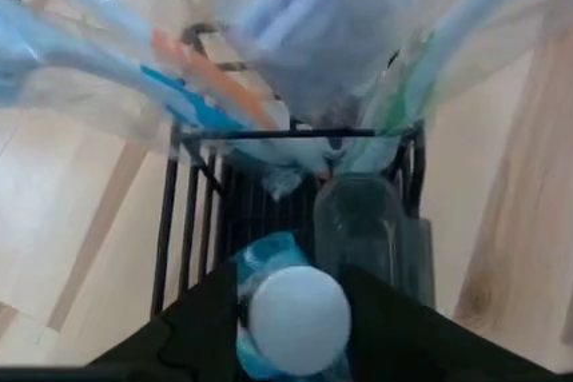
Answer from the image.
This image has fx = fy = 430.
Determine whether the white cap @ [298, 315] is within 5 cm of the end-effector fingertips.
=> Yes.
